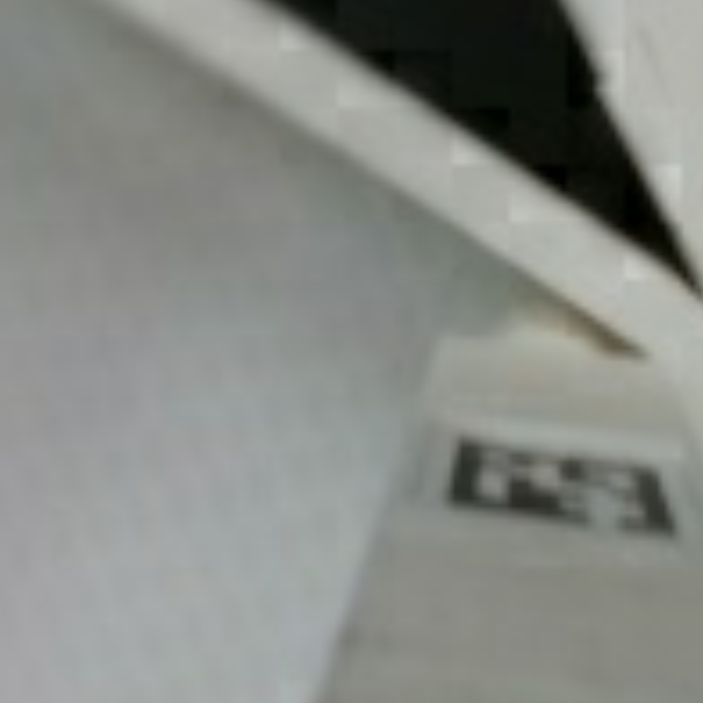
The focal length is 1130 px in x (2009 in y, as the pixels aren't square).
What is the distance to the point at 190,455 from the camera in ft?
0.624

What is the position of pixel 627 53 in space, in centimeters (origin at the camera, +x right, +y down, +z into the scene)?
(3.7, -2.3, 15.1)

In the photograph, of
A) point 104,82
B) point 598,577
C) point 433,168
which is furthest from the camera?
point 104,82

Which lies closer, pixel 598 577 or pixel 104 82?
pixel 598 577

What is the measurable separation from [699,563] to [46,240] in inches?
5.12

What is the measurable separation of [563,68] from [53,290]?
0.084 m

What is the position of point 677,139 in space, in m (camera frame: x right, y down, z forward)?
(0.044, -0.016, 0.150)

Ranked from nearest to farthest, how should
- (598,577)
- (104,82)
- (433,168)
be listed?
(598,577)
(433,168)
(104,82)

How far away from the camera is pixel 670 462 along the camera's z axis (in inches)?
4.52

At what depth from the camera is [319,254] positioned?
18.5 cm

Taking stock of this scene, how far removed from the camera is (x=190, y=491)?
0.625ft

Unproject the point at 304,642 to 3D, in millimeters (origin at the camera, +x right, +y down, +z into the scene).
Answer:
(-7, 27, 189)

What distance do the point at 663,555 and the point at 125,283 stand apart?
0.119 m

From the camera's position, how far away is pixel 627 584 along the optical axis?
0.273 ft

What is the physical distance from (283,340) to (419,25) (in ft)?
0.119

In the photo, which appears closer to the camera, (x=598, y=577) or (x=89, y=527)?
(x=598, y=577)

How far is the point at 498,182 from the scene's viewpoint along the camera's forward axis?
0.155 meters

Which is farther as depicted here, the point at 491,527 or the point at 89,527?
the point at 89,527

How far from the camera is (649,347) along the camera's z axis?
0.155 metres

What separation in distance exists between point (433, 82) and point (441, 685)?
4.75 inches

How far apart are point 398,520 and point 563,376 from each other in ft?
0.203

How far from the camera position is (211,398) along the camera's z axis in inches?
7.44

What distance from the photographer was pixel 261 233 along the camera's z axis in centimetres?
18.6
